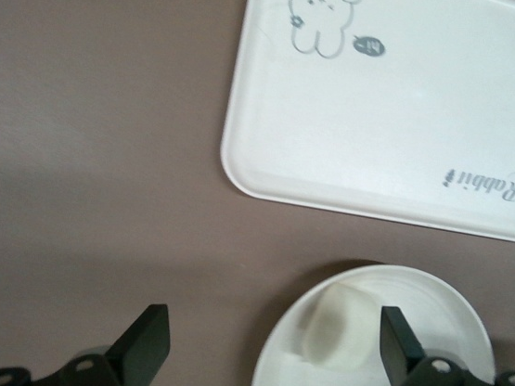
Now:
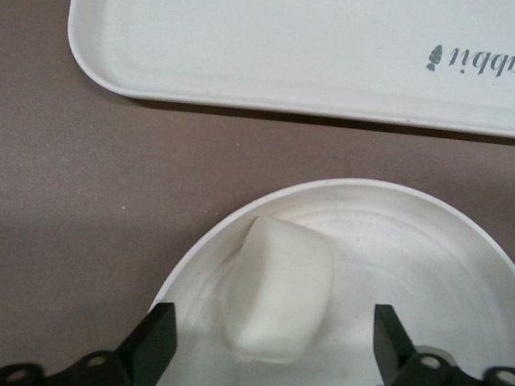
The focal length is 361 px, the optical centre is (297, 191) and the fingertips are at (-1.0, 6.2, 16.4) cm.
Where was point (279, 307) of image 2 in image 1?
[352, 346]
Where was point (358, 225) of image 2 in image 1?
[389, 286]
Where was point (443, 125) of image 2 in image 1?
[449, 226]
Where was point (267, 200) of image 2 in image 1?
[343, 276]
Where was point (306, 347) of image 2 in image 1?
[360, 365]
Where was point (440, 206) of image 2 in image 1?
[447, 287]
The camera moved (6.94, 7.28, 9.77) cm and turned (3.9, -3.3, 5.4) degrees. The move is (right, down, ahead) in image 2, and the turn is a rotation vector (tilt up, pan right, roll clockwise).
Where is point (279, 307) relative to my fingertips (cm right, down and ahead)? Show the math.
Same point in image 1: (352, 346)
Lens distortion: small
Corrected for the turn = (352, 346) rotated by (-3.9, 3.3, -5.4) degrees = (392, 371)
Disparity in x = 392 - 279 = 113 px
Pixels from centre = 392 - 297 = 95 px
Depth = (focal length * move right - pixels from centre * move ahead) / disparity = (361 * 6.94 - 95 * 9.77) / 113 = (2505.34 - 928.15) / 113 = 1577.19 / 113 = 14.0 cm
Right of the camera = (x - centre x) * depth / focal length = (279 - 297) * 14.0 / 361 = -0.7 cm
Down from the camera = (y - centre y) * depth / focal length = (307 - 191) * 14.0 / 361 = 4.5 cm
Offset = (right, down, depth) - fingertips = (-0.7, 4.5, 14.0) - (-1.0, 6.2, 16.4) = (0.3, -1.7, -2.4) cm
Is that point where the fingertips would close? no
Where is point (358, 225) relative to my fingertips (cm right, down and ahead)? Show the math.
Same point in image 1: (389, 286)
Lens distortion: small
Corrected for the turn = (389, 286) rotated by (-3.9, 3.3, -5.4) degrees = (424, 304)
Disparity in y = 304 - 225 = 79 px
Pixels from centre = 304 - 191 = 113 px
Depth = (focal length * move down - pixels from centre * move ahead) / disparity = (361 * 7.28 - 113 * 9.77) / 79 = (2628.08 - 1104.01) / 79 = 1524.07 / 79 = 19.3 cm
Right of the camera = (x - centre x) * depth / focal length = (358 - 297) * 19.3 / 361 = 3.3 cm
Down from the camera = (y - centre y) * depth / focal length = (225 - 191) * 19.3 / 361 = 1.8 cm
Offset = (right, down, depth) - fingertips = (3.3, 1.8, 19.3) - (-1.0, 6.2, 16.4) = (4.3, -4.4, 2.9) cm
Is that point where the fingertips would close? no
